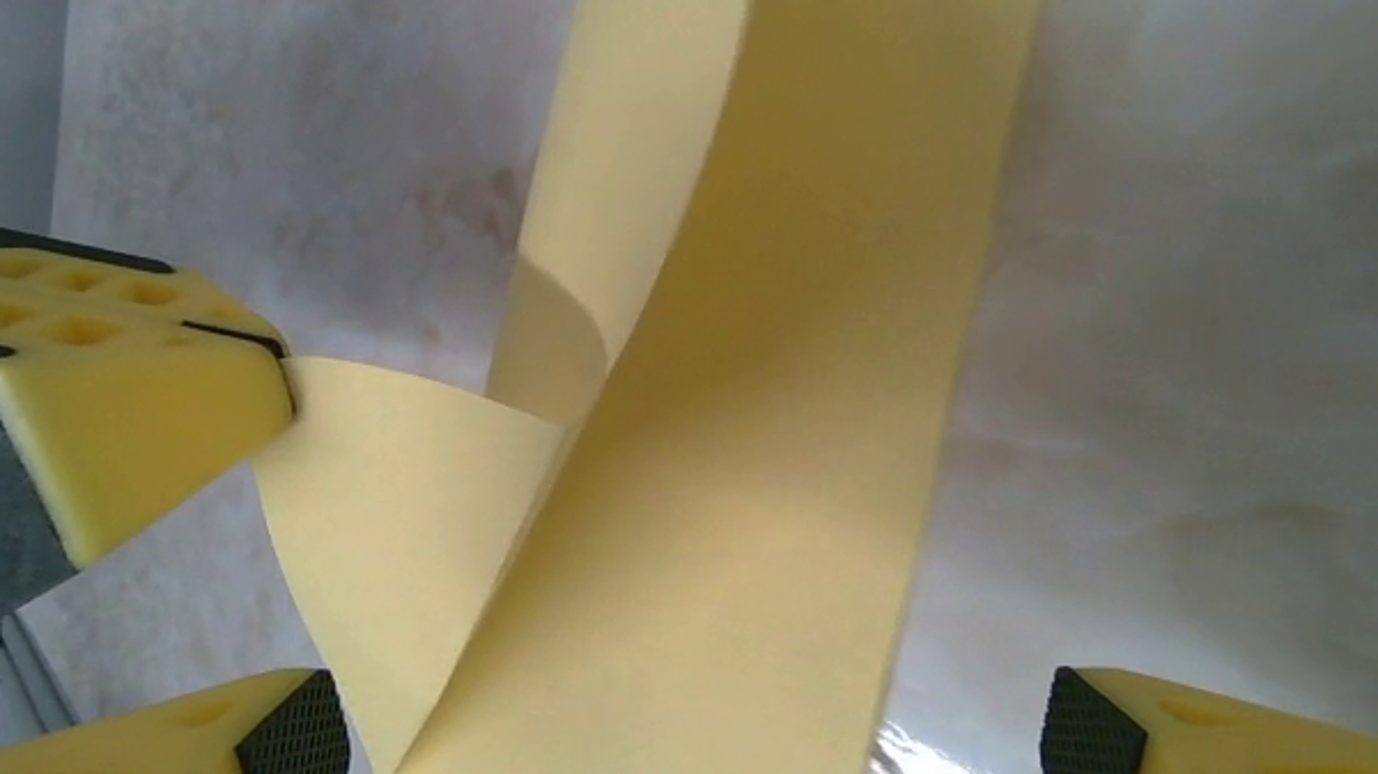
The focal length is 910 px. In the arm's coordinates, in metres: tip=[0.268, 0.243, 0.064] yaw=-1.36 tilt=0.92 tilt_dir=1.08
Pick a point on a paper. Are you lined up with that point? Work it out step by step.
Paper: pixel (653, 720)
Going straight down, the gripper lands at: (957, 638)
Gap right in the picture ≈ -0.063 m
Gap up in the picture ≈ -0.024 m
Picture right, in the arm's axes = (cos(yaw), sin(yaw)) = (cos(-1.36), sin(-1.36)) = (0.209, -0.978)
Picture up, in the arm's axes = (-sin(yaw), cos(yaw)) = (0.978, 0.209)
Move = gap right × picture right + gap up × picture up = -0.063 × (0.209, -0.978) + (-0.024) × (0.978, 0.209) = (-0.037, 0.057) m
Target = tip + move = (0.268, 0.243) + (-0.037, 0.057) = (0.231, 0.300) m
Length of the move = √((-0.037)² + 0.057²) = 0.068 m
Lined up (within 0.02 m)? 0.068 ≥ 0.02, so no
